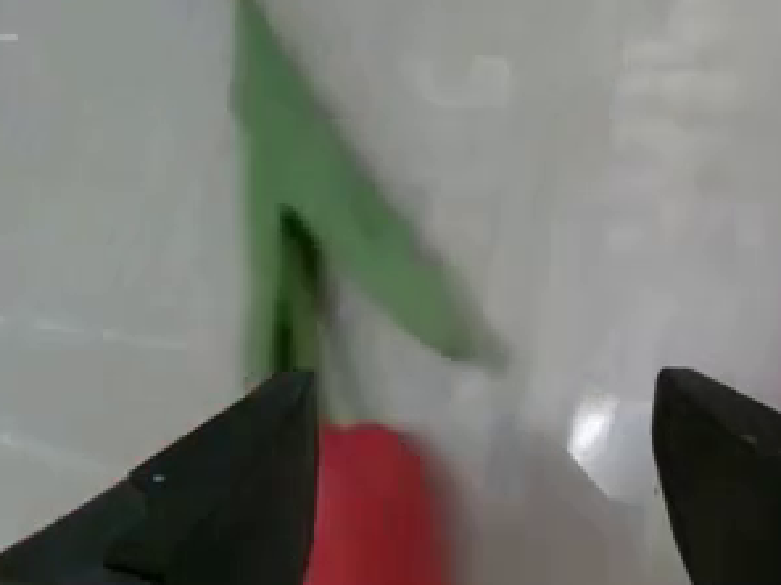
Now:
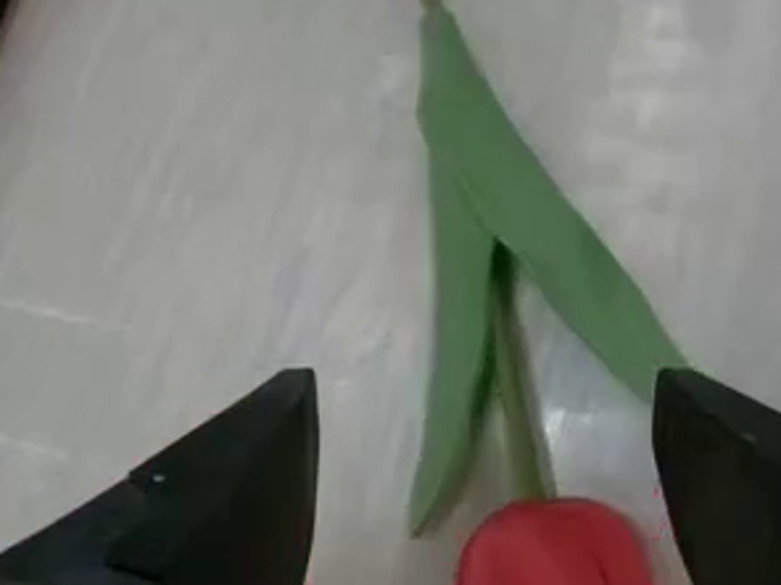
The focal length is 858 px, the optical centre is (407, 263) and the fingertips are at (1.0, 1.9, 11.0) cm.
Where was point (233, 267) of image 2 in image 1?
[92, 250]
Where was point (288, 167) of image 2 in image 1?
[145, 167]
